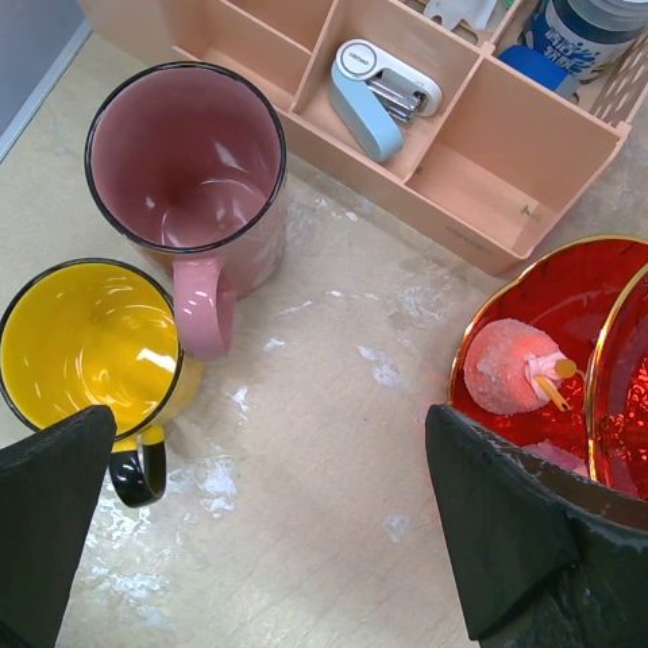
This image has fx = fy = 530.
Query: If I stand where the camera is, which way do I move my hand to go from the stapler to the pink mug at 186,151, left or right?
Result: left
Query: A list of the two items meant to run from left to right was accidentally written right to left. Which item heads that mistaken list, the pink sweet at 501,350 or the yellow mug at 88,336?
Result: the pink sweet
Query: Sliding the pink mug at 186,151 straight sideways in the image until it meets the yellow mug at 88,336, which direction would it travel: left or right?
Result: left
Query: Going from the top of the image toward the bottom, which do you get to later: the pink mug at 186,151 or the pink sweet?
Result: the pink sweet
Query: If a banner gradually covered the image from the bottom up, which of the stapler or the yellow mug at 88,336 would be hidden first?
Result: the yellow mug
Query: If you stood facing the lens, would the pink sweet be on your right compared to the stapler?
Result: no
